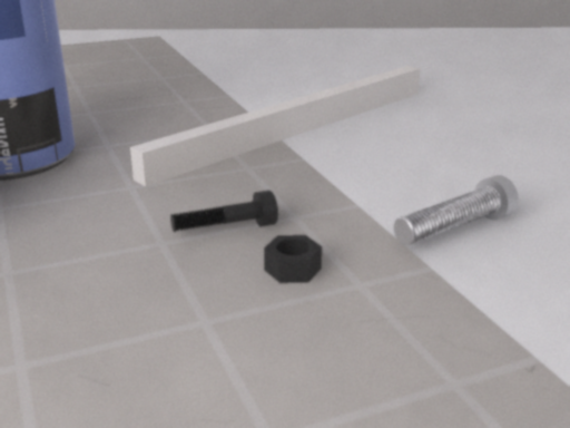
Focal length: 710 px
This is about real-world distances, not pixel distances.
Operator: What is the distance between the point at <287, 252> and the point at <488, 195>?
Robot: roughly 9.1 cm
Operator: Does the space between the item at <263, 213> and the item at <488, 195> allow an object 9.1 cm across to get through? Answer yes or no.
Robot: no
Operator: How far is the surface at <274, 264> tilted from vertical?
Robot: roughly 1 deg
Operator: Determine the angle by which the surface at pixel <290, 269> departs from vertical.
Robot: roughly 0 deg
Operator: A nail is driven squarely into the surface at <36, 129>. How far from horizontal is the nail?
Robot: roughly 0 deg
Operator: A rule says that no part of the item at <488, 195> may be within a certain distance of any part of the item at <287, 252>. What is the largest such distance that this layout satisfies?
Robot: roughly 3.5 cm
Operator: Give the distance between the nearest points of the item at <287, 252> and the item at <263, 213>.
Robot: roughly 2.1 cm
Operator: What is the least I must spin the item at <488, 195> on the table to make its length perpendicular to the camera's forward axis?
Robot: roughly 35 deg
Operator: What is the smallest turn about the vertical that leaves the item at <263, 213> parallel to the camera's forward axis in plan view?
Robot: roughly 70 deg
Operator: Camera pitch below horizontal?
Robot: roughly 27 deg
